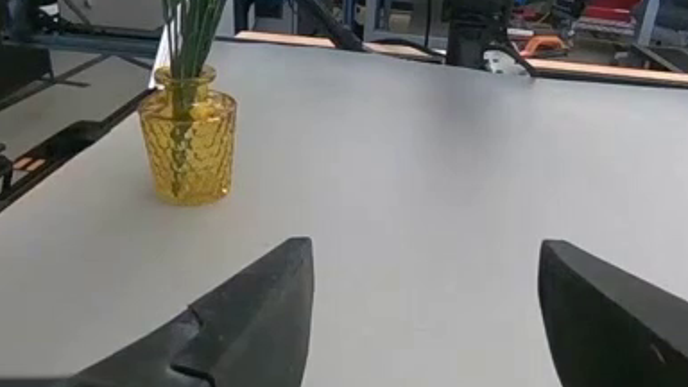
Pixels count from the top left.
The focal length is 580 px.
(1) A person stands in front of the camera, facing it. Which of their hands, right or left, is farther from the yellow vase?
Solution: left
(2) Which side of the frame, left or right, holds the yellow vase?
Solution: left
